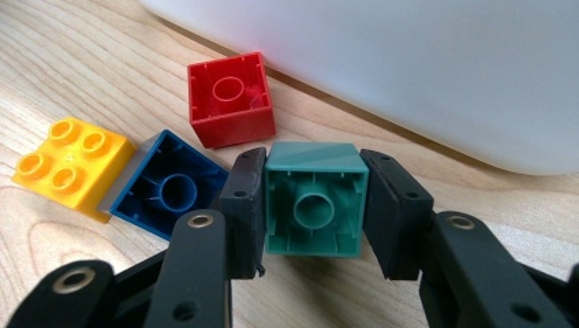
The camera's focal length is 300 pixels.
Always grabbing the leftmost remaining item in view, which of the yellow block at (71, 170) or the red block at (230, 100) gets picked second?

the red block

Scanning upward from the bottom edge of the image, which of the blue block at (170, 182) or the red block at (230, 100) do you hit first?

the blue block

If the two objects switched spots, which would shift left in the camera's view, the yellow block at (71, 170) or the blue block at (170, 182)?

the blue block

Swinging the camera to the left, is the blue block at (170, 182) lost from view earlier or later than the middle of the current shot?

later

